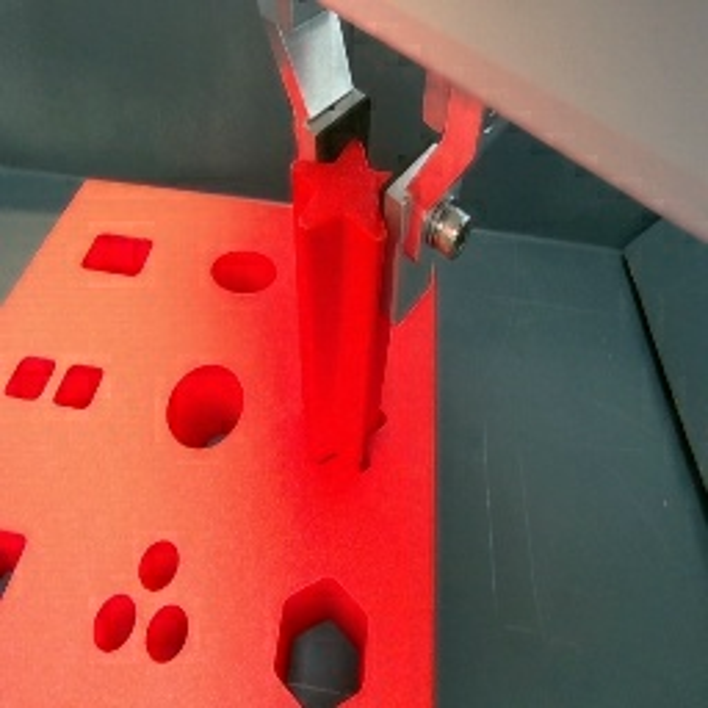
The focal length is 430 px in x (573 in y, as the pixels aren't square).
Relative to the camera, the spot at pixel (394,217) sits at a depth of 11.3 centimetres.
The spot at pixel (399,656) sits 15.8 centimetres from the camera.
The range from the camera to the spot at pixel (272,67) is 30.7 centimetres.
